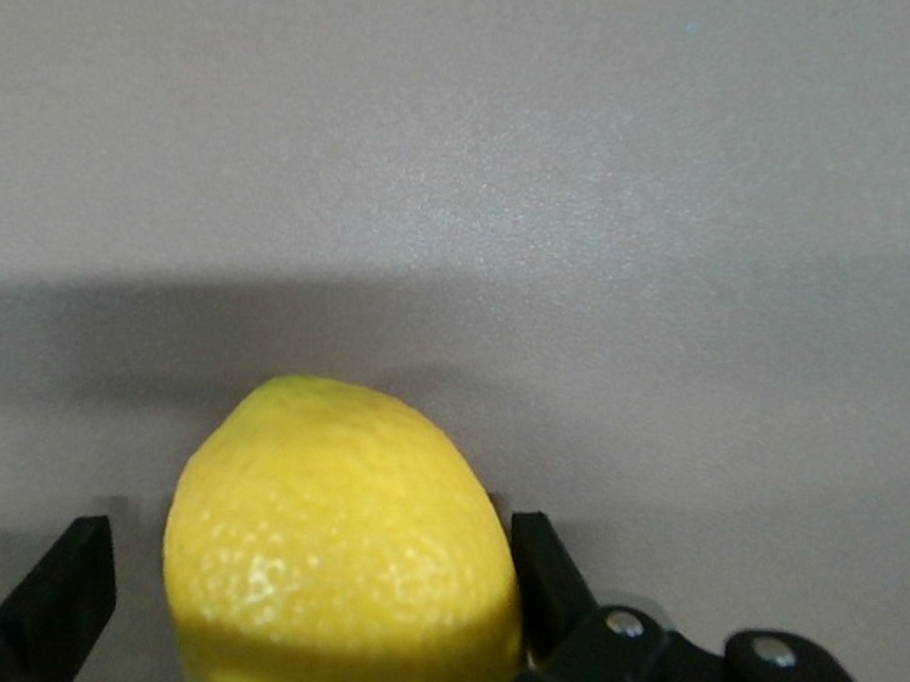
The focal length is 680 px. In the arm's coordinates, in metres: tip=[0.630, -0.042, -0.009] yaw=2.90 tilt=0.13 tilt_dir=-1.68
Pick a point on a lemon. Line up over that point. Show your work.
Lemon: pixel (339, 546)
Going straight down, the gripper lands at: (313, 524)
Offset right in the picture ≈ 0.008 m
Offset up in the picture ≈ 0.016 m, after correcting for the viewing angle (in raw pixels, the point is below the landing spot)
Picture right, in the arm's axes = (cos(yaw), sin(yaw)) = (cos(2.90), sin(2.90)) = (-0.971, 0.239)
Picture up, in the arm's axes = (-sin(yaw), cos(yaw)) = (-0.239, -0.971)
Move = offset right × picture right + offset up × picture up = 0.008 × (-0.971, 0.239) + 0.016 × (-0.239, -0.971) = (-0.012, -0.014) m
Goal = tip + move = (0.630, -0.042) + (-0.012, -0.014) = (0.618, -0.056) m
Length of the move = √((-0.012)² + (-0.014)²) = 0.018 m
Lined up before moving (within 0.02 m)? 0.018 < 0.02, so yes
